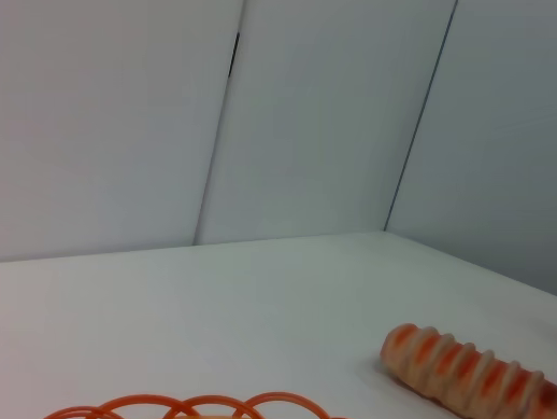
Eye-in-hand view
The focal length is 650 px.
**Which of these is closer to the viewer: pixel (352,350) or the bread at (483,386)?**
bread at (483,386)

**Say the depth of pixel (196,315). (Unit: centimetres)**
49.7

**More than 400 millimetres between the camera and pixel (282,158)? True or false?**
true

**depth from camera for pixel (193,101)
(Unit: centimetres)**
61.2

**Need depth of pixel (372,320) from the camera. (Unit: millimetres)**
580

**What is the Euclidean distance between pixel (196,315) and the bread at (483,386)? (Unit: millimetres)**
211

